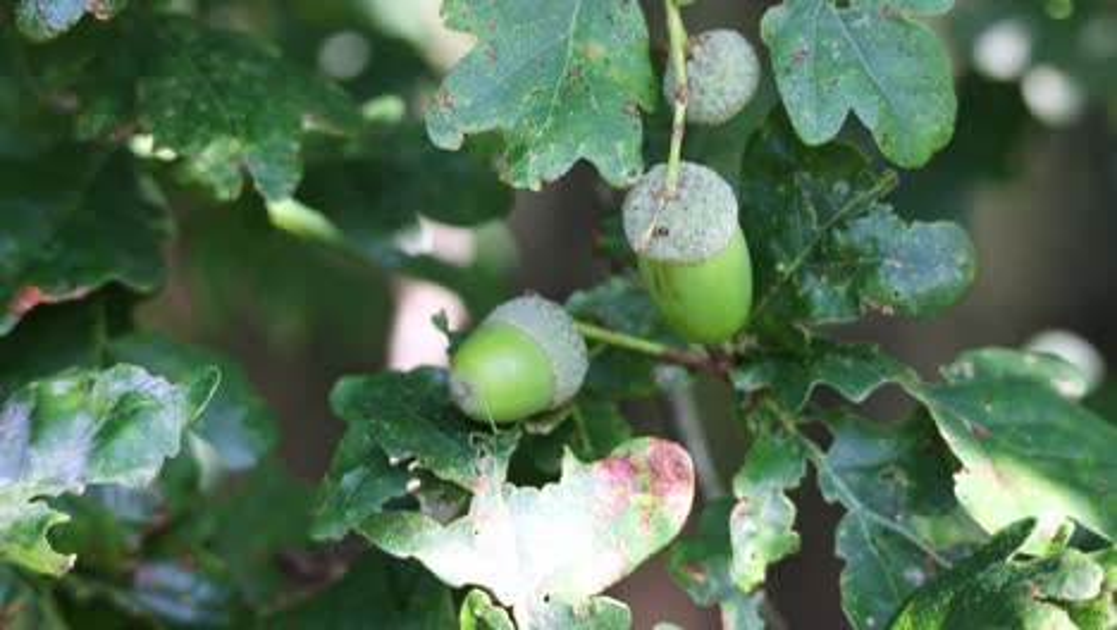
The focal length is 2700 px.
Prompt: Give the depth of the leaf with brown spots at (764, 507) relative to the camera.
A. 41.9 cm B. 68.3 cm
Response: A

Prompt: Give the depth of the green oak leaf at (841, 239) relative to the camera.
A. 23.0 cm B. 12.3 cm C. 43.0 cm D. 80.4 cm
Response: C

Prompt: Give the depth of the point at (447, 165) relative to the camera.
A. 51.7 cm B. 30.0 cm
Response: A

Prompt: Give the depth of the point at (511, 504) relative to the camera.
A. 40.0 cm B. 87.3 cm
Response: A

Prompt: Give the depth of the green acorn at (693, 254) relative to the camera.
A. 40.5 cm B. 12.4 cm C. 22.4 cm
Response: A

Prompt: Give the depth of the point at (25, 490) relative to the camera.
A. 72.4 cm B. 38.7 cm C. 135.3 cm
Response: B

